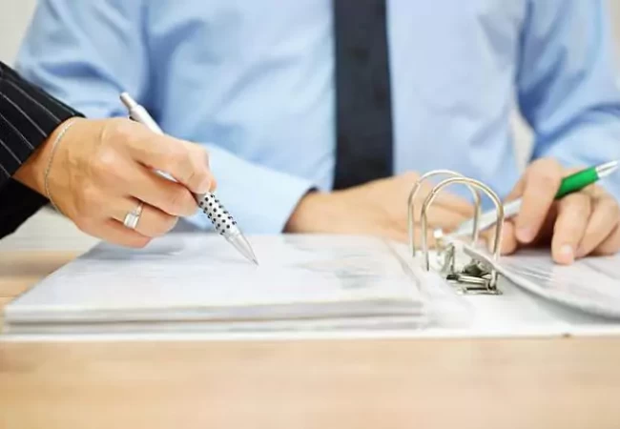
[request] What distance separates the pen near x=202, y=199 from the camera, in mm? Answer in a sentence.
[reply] The pen near x=202, y=199 lies at roughly 791 mm from the camera.
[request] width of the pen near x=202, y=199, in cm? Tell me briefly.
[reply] For the pen near x=202, y=199, the width is 1 cm.
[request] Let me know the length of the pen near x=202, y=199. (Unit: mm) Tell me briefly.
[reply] End to end, the pen near x=202, y=199 spans about 129 mm.
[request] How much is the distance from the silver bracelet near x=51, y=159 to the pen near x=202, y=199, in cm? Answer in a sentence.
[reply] The direct distance between the silver bracelet near x=51, y=159 and the pen near x=202, y=199 works out to 10 cm.
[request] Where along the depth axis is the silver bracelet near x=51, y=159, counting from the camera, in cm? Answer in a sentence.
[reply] The silver bracelet near x=51, y=159 lies at roughly 81 cm from the camera.
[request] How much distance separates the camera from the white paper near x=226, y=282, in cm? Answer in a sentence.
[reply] The white paper near x=226, y=282 appears at a camera distance of 72 cm.
